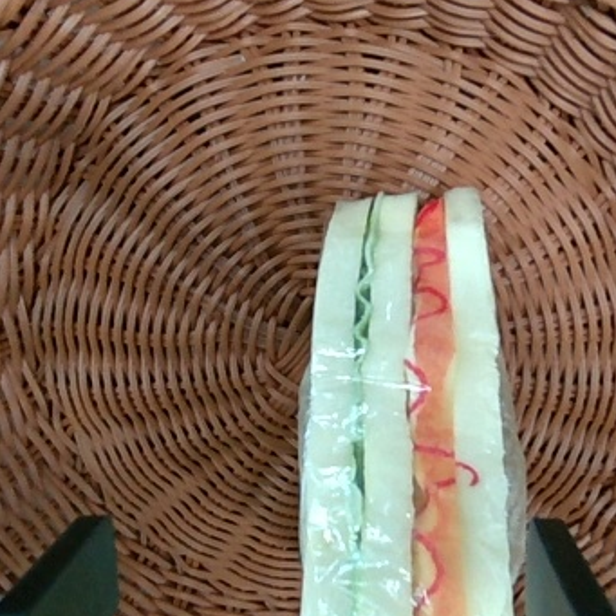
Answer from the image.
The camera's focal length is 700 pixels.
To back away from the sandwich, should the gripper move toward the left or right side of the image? Left
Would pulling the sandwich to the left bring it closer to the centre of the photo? Yes
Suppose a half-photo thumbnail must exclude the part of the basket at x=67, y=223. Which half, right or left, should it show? Right
